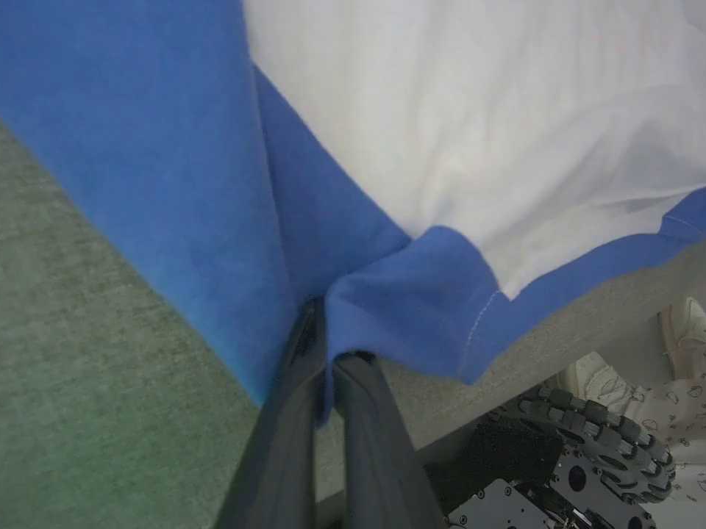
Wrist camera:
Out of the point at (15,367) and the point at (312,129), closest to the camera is the point at (15,367).
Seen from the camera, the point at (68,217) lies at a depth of 0.081 m.
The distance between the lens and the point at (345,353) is 0.086 m.
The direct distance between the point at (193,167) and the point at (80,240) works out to 0.031 m.
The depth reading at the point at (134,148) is 0.083 m.
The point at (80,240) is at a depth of 0.082 m.
